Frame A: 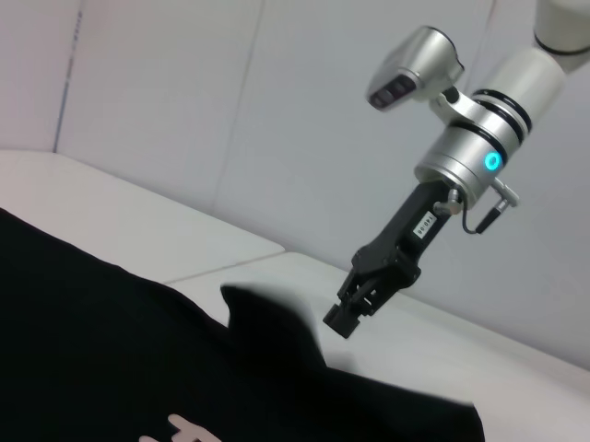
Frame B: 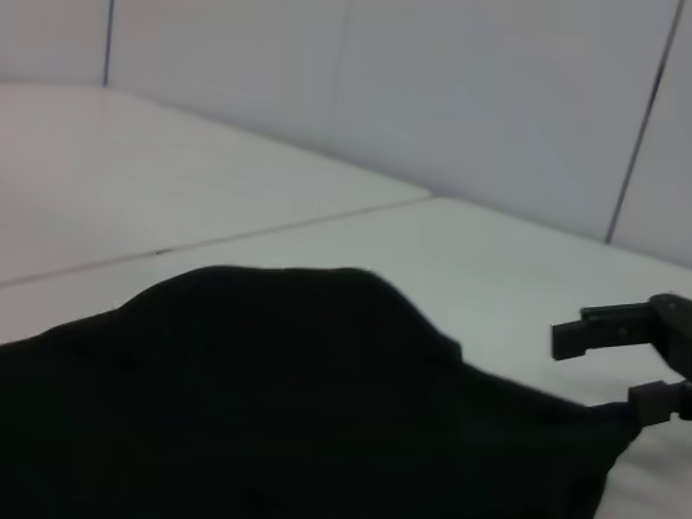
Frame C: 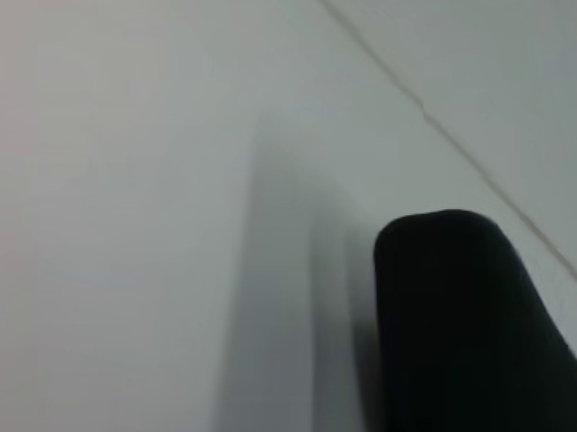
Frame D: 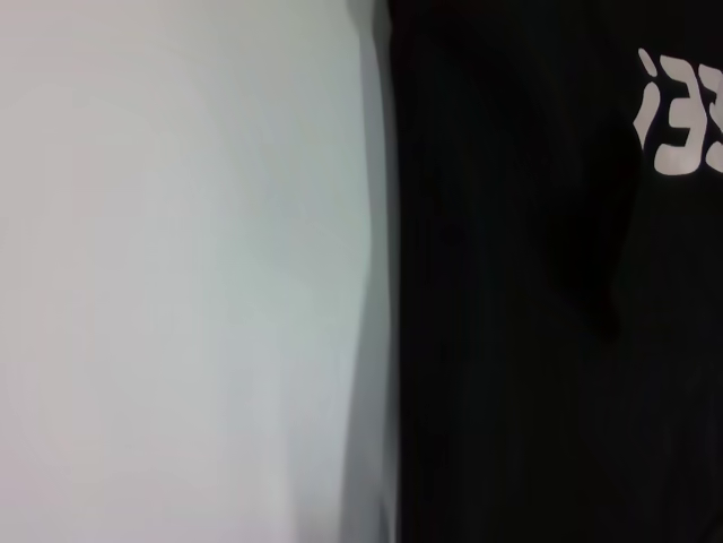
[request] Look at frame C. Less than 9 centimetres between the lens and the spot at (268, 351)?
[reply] No.
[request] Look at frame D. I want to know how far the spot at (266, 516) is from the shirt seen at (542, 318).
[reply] 11.4 centimetres.
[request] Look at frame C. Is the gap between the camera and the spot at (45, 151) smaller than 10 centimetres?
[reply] No.
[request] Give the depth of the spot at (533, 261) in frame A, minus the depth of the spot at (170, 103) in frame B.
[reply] -31.4 centimetres.
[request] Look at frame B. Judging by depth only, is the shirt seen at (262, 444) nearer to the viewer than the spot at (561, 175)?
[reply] Yes.
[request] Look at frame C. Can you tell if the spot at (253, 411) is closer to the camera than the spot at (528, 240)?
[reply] Yes.
